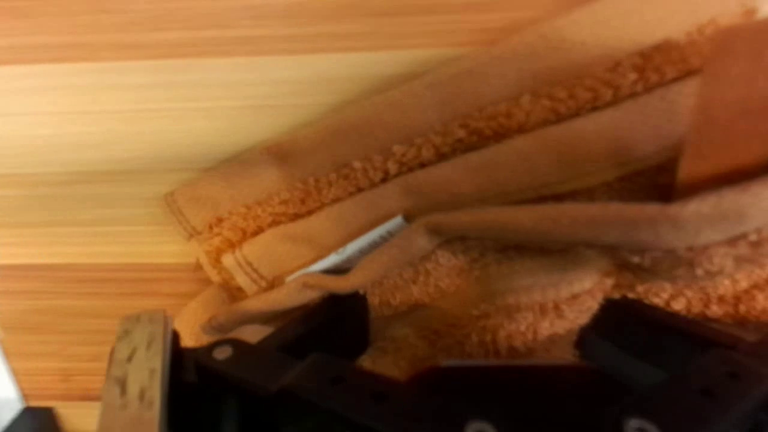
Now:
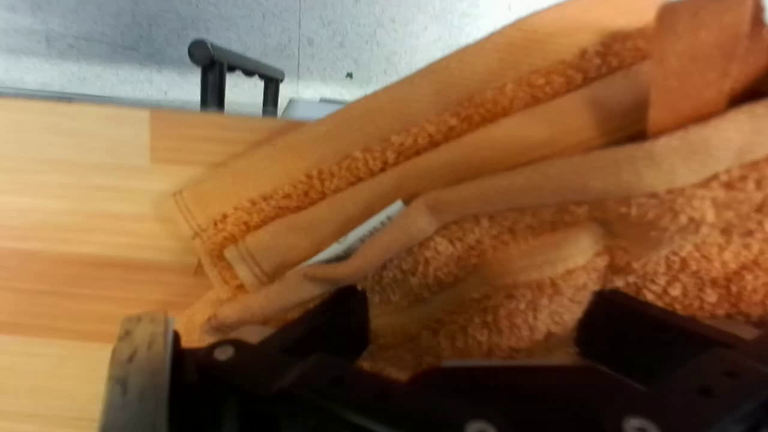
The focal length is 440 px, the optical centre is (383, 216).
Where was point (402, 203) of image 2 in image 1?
moved
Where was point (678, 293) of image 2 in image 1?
moved
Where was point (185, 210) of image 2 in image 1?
moved
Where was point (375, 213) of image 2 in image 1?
moved
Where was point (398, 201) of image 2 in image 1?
moved
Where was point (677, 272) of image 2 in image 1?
moved
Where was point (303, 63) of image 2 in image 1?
out of view
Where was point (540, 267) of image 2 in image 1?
moved
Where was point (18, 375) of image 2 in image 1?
[93, 133]
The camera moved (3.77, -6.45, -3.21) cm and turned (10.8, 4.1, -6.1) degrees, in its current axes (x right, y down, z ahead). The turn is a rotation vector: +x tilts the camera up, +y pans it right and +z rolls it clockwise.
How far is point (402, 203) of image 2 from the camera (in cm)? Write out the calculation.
In image 1: it moved, so can't triangulate
Depth ≈ 12.5 cm
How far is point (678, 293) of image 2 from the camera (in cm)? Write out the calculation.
In image 1: it moved, so can't triangulate
Depth ≈ 11.6 cm
